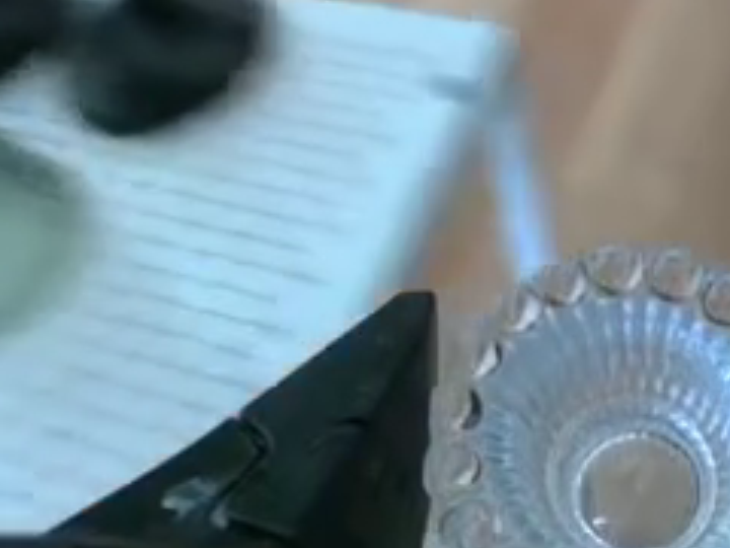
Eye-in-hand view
### Is it pixel 135,537 or pixel 159,74 that's farther from the camera?
pixel 159,74

### which of pixel 363,98 and pixel 673,391 does the camera see from farther away
pixel 363,98

### Guess how far pixel 518,19 is from the lens. [inches] Roughly is fine.
20

